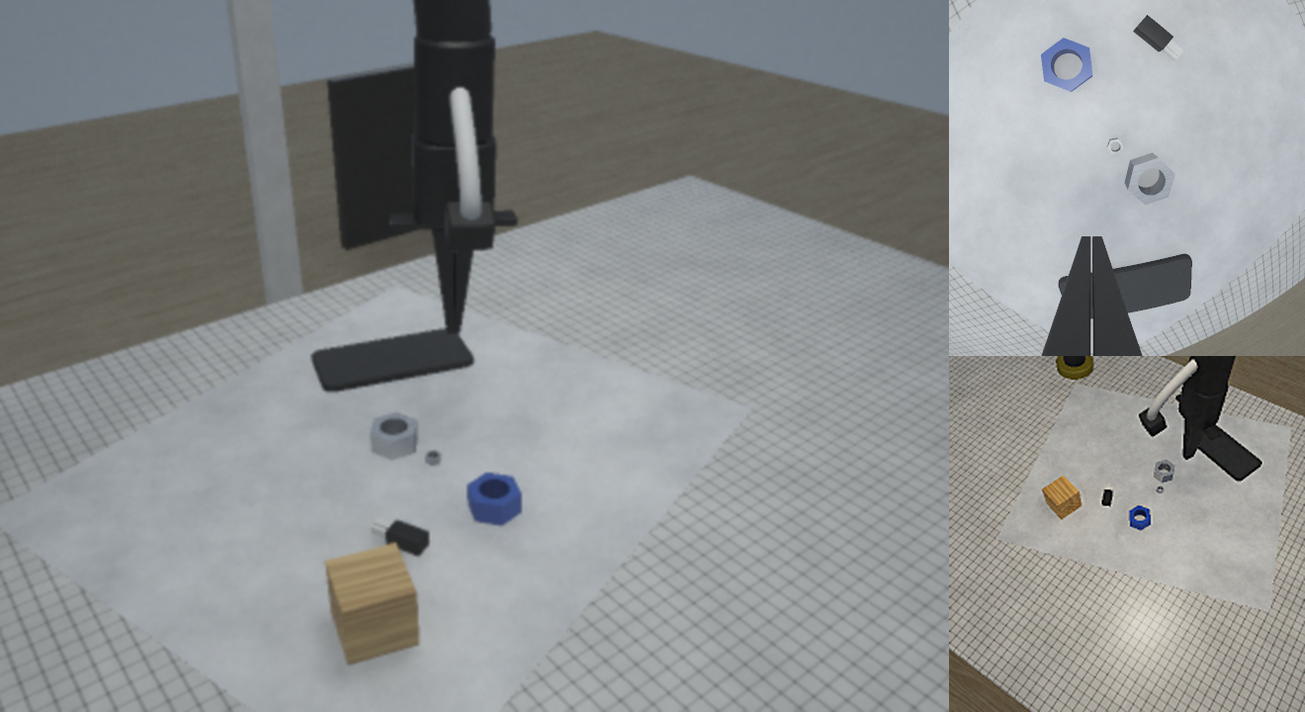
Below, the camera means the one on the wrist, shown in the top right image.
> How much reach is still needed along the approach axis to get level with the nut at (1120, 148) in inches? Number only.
4.0
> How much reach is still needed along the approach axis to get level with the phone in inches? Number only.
3.9
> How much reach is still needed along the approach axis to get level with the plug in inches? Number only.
3.8
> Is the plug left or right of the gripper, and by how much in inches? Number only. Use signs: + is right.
2.2
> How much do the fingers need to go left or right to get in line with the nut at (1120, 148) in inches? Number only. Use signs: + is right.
1.0
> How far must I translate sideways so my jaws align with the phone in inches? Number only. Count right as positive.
2.7
